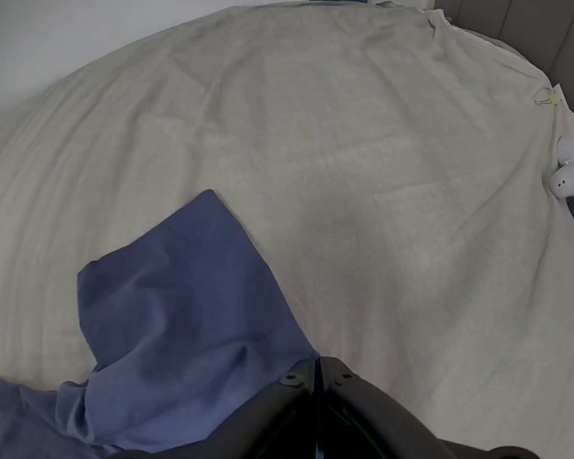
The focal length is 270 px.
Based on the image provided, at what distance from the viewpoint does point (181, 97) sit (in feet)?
0.985

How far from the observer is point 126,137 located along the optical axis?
0.270m

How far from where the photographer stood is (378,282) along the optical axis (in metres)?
0.160

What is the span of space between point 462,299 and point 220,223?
0.174 meters

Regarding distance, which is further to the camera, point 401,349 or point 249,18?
point 249,18

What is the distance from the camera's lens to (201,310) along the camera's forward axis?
160mm

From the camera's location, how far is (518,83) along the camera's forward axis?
269mm

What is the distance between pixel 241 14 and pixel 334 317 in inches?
28.32

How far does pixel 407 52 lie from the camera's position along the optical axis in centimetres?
32.4

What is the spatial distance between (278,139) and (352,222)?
0.351 ft

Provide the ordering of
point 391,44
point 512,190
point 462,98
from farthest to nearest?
1. point 391,44
2. point 462,98
3. point 512,190

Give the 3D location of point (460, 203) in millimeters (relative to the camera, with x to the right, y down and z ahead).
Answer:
(136, -23, 181)

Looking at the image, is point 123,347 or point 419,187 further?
point 419,187

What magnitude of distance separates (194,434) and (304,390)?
4.01 inches

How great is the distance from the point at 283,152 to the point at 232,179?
0.049m

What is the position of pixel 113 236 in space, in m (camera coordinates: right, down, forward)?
(-0.149, 0.004, 0.201)

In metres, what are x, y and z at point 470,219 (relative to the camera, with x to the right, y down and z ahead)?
(0.139, -0.009, 0.172)

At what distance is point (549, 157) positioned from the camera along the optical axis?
0.641ft

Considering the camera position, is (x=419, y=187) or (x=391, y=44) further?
(x=391, y=44)

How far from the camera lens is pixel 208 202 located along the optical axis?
0.201m

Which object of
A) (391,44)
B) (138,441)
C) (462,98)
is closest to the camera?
(138,441)

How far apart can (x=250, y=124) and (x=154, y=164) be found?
0.101 metres

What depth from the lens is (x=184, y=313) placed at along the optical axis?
158 millimetres
